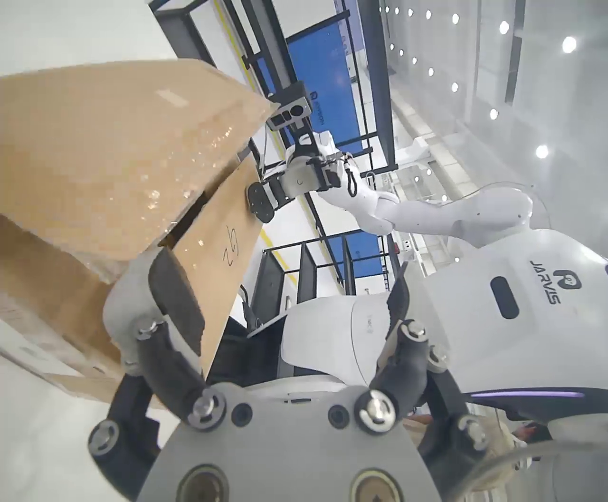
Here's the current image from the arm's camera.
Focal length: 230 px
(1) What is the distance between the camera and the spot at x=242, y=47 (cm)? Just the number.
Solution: 229.3
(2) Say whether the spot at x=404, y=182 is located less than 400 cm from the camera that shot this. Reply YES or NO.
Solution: NO.
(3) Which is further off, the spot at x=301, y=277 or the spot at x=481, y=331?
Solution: spot at x=301, y=277
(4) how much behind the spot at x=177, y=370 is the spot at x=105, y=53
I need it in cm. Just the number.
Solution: 24.8
